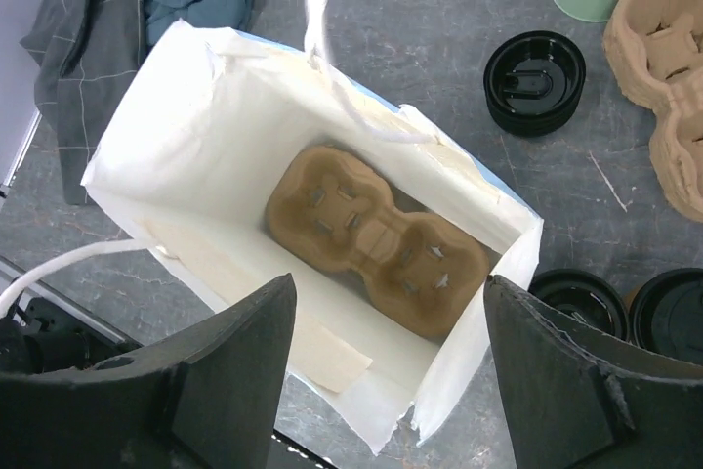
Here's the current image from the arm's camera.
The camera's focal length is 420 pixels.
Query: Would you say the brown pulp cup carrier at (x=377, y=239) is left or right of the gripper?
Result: Left.
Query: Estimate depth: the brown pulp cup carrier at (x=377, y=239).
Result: 40.0 cm.
